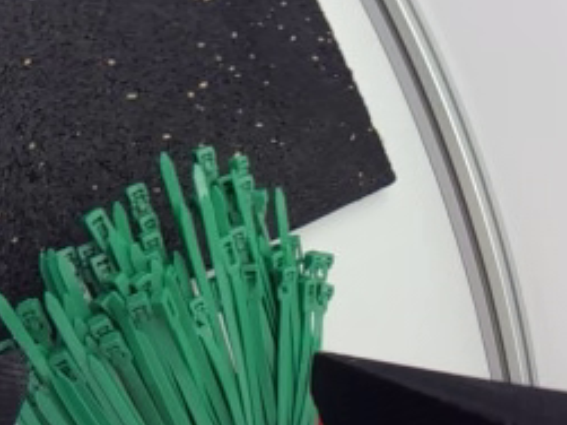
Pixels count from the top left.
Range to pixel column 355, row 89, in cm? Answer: 40.9 cm
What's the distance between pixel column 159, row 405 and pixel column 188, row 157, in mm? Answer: 159 mm
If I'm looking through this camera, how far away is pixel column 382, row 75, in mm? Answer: 462 mm
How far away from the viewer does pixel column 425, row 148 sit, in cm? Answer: 48.0 cm
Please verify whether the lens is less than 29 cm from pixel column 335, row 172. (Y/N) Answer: N
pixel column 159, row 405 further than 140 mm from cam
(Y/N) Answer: Y
